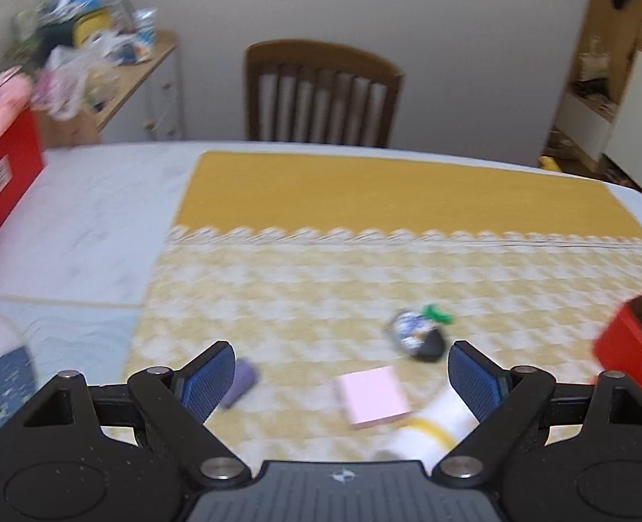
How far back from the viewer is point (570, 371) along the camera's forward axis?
1.030ft

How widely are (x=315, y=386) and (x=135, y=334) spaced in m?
0.156

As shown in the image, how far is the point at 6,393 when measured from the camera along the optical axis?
254 mm

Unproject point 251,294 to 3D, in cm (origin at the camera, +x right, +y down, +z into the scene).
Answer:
(-6.2, 3.0, 36.0)

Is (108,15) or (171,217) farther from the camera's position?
(108,15)

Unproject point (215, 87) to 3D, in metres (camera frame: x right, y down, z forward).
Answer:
(-0.317, -0.510, 1.108)

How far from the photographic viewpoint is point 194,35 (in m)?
0.986

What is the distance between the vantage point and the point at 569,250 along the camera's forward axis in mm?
446

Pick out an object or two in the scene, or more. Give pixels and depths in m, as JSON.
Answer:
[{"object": "pink notepad", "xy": [374, 397], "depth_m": 0.281}]

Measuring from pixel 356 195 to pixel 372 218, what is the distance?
1.90 inches

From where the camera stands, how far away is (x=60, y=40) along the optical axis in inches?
25.06

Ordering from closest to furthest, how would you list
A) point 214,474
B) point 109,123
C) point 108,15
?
1. point 214,474
2. point 109,123
3. point 108,15

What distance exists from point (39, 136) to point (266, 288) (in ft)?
1.402

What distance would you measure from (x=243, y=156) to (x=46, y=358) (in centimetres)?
36.3

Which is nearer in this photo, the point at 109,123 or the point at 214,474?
the point at 214,474

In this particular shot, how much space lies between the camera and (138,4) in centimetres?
88.8

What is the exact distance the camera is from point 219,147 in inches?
21.83

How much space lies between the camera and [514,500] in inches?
1.84
